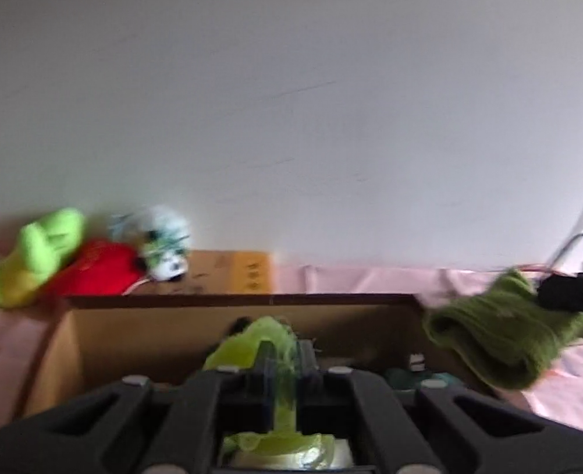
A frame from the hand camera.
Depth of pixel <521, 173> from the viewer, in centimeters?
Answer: 63.3 cm
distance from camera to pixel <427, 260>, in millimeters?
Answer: 676 mm
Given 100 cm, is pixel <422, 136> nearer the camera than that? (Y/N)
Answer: Y
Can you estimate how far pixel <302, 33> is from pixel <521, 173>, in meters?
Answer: 0.410 m
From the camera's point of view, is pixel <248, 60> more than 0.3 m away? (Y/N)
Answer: Y
